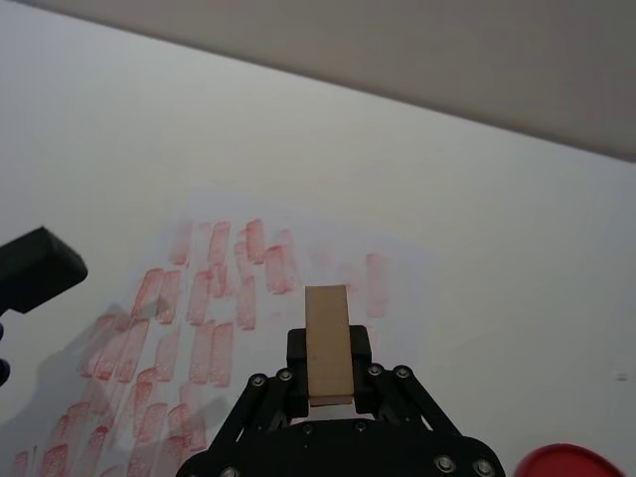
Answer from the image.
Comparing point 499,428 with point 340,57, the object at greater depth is point 340,57.
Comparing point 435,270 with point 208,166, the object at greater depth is point 208,166.
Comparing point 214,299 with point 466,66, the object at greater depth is point 466,66.
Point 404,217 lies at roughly 11.9 in from the camera.
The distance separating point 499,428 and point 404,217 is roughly 6.0 in.
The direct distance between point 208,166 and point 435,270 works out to 8.3 in.
